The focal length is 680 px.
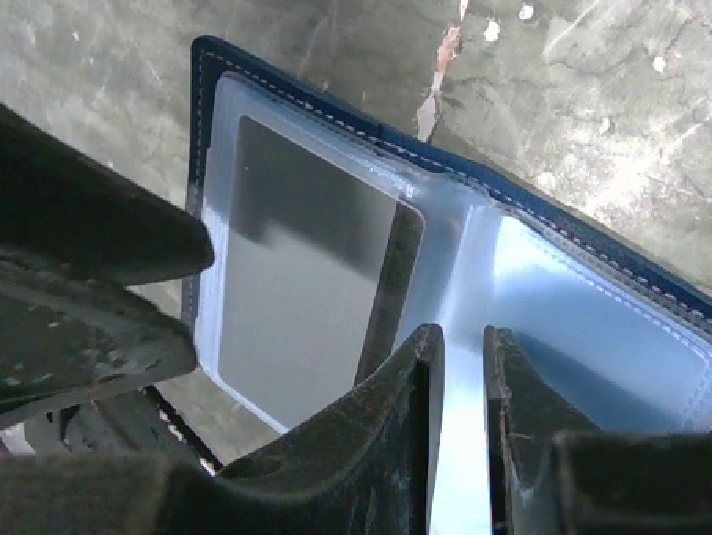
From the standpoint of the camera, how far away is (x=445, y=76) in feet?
0.477

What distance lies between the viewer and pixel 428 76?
0.149 m

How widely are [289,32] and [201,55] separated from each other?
3.9cm

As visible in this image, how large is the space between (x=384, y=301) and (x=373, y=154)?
3.5 cm

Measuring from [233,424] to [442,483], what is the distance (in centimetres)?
10.3

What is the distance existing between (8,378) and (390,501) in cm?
8.5

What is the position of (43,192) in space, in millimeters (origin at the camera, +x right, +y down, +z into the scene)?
(-64, -16, 156)

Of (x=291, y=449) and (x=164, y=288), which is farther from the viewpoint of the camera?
(x=164, y=288)

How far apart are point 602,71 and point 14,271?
107 mm

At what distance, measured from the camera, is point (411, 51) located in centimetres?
15.0

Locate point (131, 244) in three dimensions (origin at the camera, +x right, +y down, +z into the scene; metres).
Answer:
(-0.049, -0.005, 0.164)

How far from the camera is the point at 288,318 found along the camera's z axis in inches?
7.78

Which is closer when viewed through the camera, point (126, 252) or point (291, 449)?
point (291, 449)

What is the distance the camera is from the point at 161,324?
13.7cm

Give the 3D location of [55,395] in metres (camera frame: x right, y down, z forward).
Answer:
(-0.055, 0.024, 0.141)

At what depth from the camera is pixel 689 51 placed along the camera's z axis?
106 millimetres

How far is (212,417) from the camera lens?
0.267 m

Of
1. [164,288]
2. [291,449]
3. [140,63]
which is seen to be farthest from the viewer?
[164,288]

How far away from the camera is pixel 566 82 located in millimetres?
125

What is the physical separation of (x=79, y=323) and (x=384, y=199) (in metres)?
0.067

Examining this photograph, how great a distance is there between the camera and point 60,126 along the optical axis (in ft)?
0.934

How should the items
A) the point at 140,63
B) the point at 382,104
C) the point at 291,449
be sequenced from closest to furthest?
1. the point at 291,449
2. the point at 382,104
3. the point at 140,63

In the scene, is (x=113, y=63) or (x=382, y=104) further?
(x=113, y=63)
